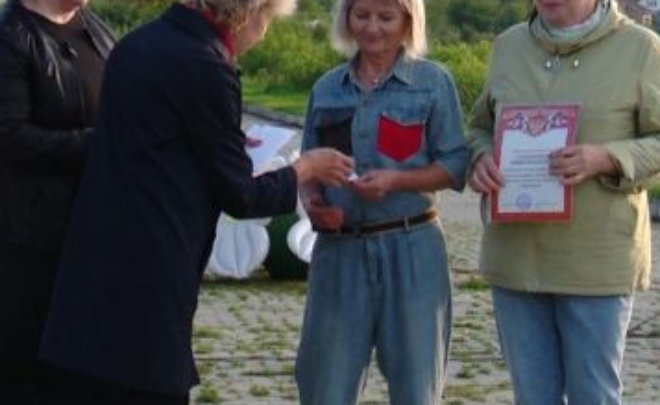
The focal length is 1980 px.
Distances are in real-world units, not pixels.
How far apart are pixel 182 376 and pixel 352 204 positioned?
2.76ft

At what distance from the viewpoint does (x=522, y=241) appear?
5.59 meters

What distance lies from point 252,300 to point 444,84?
6.21m

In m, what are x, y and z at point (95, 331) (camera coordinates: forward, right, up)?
(4.91, -0.58, -0.32)

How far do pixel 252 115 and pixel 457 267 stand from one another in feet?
62.2

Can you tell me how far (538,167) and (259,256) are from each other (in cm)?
687

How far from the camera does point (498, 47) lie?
5.72 meters

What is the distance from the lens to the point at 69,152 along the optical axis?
541cm

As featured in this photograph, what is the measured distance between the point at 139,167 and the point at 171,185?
91 mm

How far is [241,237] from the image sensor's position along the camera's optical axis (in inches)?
483

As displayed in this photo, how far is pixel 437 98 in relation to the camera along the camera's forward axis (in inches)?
219

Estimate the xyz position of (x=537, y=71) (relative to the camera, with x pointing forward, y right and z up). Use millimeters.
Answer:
(5580, 578, 366)

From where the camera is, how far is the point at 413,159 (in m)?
5.53

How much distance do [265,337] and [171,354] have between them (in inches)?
211

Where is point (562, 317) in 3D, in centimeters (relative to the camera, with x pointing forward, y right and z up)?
(561, 66, -32)

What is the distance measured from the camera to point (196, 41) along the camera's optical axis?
4.93m

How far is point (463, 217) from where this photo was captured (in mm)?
17246

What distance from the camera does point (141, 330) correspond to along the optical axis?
4905 millimetres
